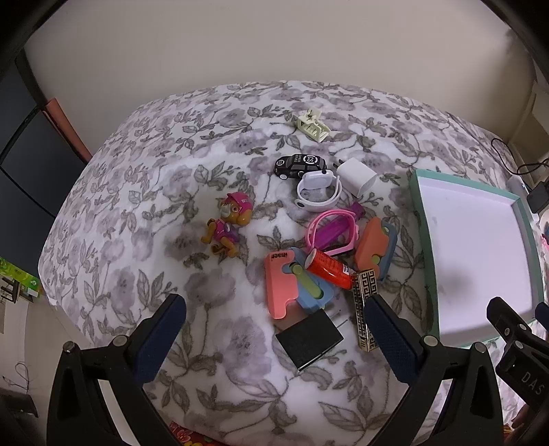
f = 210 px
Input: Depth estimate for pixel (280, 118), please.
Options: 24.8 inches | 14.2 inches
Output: 14.2 inches
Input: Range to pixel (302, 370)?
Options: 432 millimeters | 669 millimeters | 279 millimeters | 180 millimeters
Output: 180 millimeters
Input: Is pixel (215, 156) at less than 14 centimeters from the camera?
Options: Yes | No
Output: No
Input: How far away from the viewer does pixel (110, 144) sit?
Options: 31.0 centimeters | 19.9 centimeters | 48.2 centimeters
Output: 48.2 centimeters
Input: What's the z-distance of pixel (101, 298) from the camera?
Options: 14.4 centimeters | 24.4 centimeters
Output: 24.4 centimeters
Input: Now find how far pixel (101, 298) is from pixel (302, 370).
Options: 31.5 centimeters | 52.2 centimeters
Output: 31.5 centimeters
